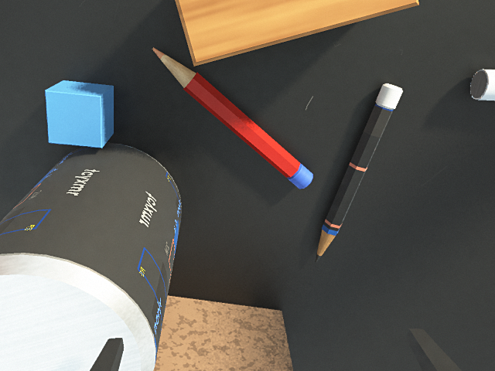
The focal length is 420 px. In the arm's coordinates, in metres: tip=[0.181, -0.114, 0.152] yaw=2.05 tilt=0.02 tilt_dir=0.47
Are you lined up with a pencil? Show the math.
Pencil: pixel (237, 122)
Where the gripper would land: (244, 175)
Offset right in the image ≈ -0.003 m
Offset up in the image ≈ 0.033 m
Image right, in the arm's axes = (cos(yaw), sin(yaw)) = (cos(2.05), sin(2.05)) = (-0.461, 0.887)
Image up, in the arm's axes = (-sin(yaw), cos(yaw)) = (-0.887, -0.461)
Move = offset right · image right + offset up · image up = -0.003 · (-0.461, 0.887) + 0.033 · (-0.887, -0.461) = (-0.028, -0.018) m
Goal = tip + move = (0.181, -0.114) + (-0.028, -0.018) = (0.153, -0.132) m
Length of the move = √((-0.028)² + (-0.018)²) = 0.033 m
Lined up (within 0.02 m)? 0.033 ≥ 0.02, so no
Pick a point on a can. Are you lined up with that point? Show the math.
Can: pixel (65, 272)
Where the gripper would land: (244, 175)
Offset right in the image ≈ -0.057 m
Offset up in the image ≈ 0.017 m (measured in the arm's xy plane; from this camera angle, the point appears below the landing spot)
Image right, in the arm's axes = (cos(yaw), sin(yaw)) = (cos(2.05), sin(2.05)) = (-0.461, 0.887)
Image up, in the arm's axes = (-sin(yaw), cos(yaw)) = (-0.887, -0.461)
Move = offset right · image right + offset up · image up = -0.057 · (-0.461, 0.887) + 0.017 · (-0.887, -0.461) = (0.011, -0.058) m
Goal = tip + move = (0.181, -0.114) + (0.011, -0.058) = (0.192, -0.172) m
Length of the move = √(0.011² + (-0.058)²) = 0.059 m
Lined up (within 0.02 m)? 0.059 ≥ 0.02, so no
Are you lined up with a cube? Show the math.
Cube: pixel (80, 114)
Where the gripper would land: (244, 175)
Offset right in the image ≈ -0.074 m
Offset up in the image ≈ 0.043 m
Image right, in the arm's axes = (cos(yaw), sin(yaw)) = (cos(2.05), sin(2.05)) = (-0.461, 0.887)
Image up, in the arm's axes = (-sin(yaw), cos(yaw)) = (-0.887, -0.461)
Move = offset right · image right + offset up · image up = -0.074 · (-0.461, 0.887) + 0.043 · (-0.887, -0.461) = (-0.004, -0.085) m
Goal = tip + move = (0.181, -0.114) + (-0.004, -0.085) = (0.177, -0.199) m
Length of the move = √((-0.004)² + (-0.085)²) = 0.085 m
Lined up (within 0.02 m)? 0.085 ≥ 0.02, so no
